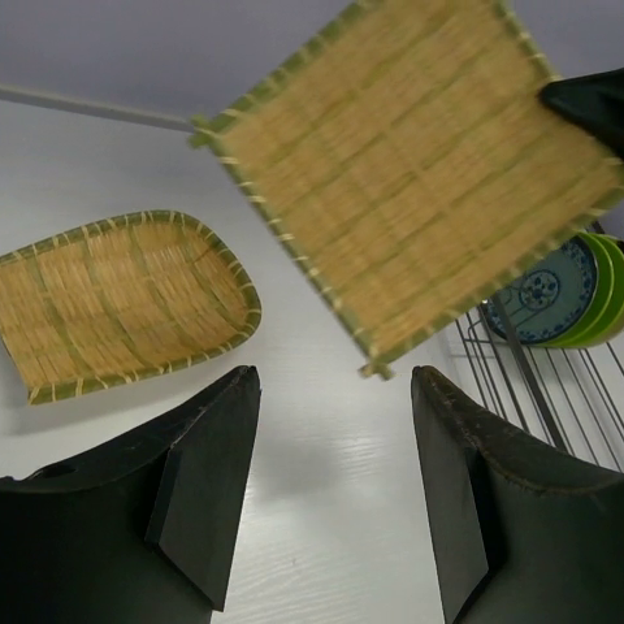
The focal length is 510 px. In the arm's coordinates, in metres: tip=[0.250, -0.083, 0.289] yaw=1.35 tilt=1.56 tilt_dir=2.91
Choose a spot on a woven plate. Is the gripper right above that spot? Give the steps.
Woven plate: at (131, 298)
Spot straight below the gripper: (186, 572)
Gap right in the picture: about -0.087 m
Gap up in the picture: about 0.199 m
Picture right, in the arm's axes = (cos(yaw), sin(yaw)) = (cos(1.35), sin(1.35)) = (0.219, 0.976)
Picture up, in the arm's axes = (-sin(yaw), cos(yaw)) = (-0.976, 0.219)
Move = gap right * picture right + gap up * picture up = -0.087 * (0.219, 0.976) + 0.199 * (-0.976, 0.219) = (-0.213, -0.041) m
New position = tip + move = (0.250, -0.083) + (-0.213, -0.041) = (0.037, -0.124) m
Distance to move = sqrt((-0.213)^2 + (-0.041)^2) = 0.217 m
Lined up (within 0.02 m)? 0.217 >= 0.02, so no
